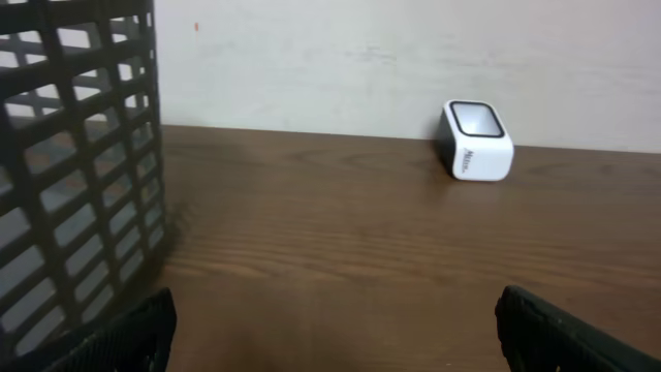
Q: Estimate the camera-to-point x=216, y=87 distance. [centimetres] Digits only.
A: 57.6
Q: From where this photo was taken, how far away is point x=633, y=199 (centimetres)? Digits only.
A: 49.5
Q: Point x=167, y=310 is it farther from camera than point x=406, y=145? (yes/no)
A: No
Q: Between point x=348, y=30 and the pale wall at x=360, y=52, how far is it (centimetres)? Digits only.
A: 3.9
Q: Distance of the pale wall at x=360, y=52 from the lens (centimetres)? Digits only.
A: 55.0
